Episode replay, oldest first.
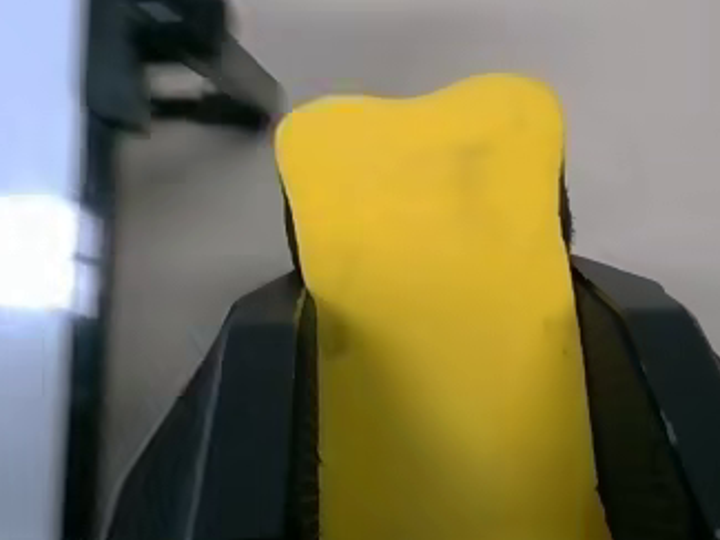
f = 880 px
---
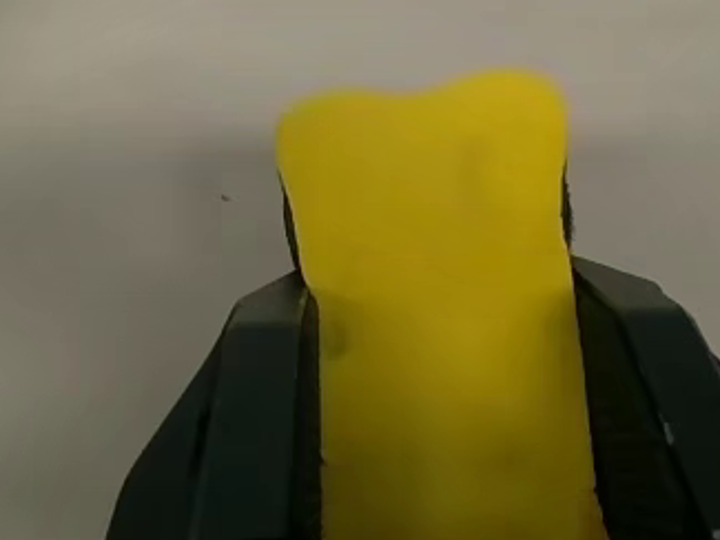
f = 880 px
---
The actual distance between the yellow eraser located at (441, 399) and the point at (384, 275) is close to 0.6 inches.
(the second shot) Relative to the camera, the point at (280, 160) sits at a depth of 4.0 inches.
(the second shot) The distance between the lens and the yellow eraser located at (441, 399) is 3.4 inches.
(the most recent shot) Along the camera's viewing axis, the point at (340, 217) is 3.8 inches out.
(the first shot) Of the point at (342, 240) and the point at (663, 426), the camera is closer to the point at (663, 426).
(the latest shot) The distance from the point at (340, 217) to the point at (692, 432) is 1.8 inches.
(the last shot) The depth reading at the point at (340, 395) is 3.5 inches.
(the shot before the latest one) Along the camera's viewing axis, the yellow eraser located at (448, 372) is 3.4 inches out.
